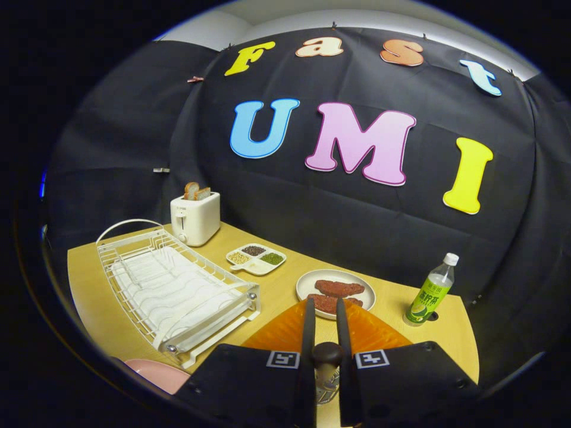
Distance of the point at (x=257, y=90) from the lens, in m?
Estimated at 0.695 m.
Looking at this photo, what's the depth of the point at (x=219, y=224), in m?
The depth is 0.760 m.
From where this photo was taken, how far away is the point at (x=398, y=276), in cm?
Approximately 57.4 cm.
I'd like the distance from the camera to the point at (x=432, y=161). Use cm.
47.1 cm from the camera.
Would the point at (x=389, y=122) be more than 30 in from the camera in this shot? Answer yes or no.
no
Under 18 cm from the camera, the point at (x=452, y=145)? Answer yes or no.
no
